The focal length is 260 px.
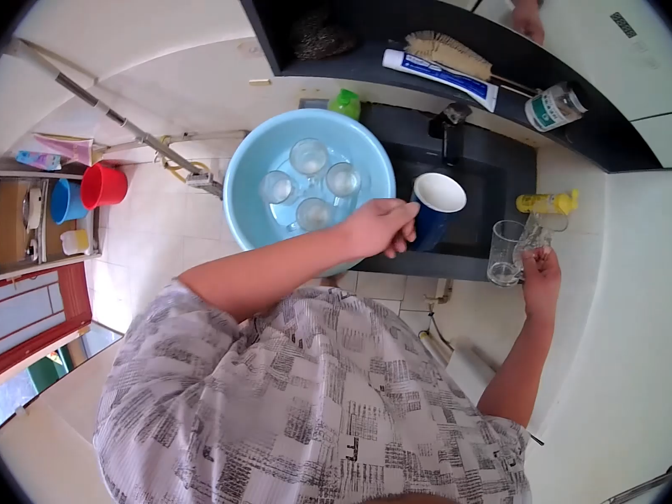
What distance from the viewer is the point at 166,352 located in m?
0.184

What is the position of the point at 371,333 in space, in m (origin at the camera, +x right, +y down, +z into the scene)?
(0.049, 0.112, 0.341)

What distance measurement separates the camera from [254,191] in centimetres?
58.5

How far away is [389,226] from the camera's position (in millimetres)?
344

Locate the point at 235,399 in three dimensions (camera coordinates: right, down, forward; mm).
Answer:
(-76, 110, 160)

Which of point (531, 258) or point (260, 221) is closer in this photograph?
point (531, 258)

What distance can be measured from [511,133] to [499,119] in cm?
7.3

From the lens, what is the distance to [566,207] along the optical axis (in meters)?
0.455

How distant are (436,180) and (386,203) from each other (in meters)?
0.102

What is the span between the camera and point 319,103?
62.4 cm

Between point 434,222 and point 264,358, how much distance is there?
12.61 inches

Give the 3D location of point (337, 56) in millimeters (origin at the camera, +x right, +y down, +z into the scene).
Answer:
(0, -301, 314)

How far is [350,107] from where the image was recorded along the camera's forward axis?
568 mm

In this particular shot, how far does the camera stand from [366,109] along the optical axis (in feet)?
2.153

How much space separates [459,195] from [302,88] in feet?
1.680

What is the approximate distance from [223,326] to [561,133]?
0.688m

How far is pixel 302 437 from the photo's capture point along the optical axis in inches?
6.19

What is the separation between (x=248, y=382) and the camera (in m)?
0.184

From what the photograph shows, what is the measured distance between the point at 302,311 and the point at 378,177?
38.2 centimetres
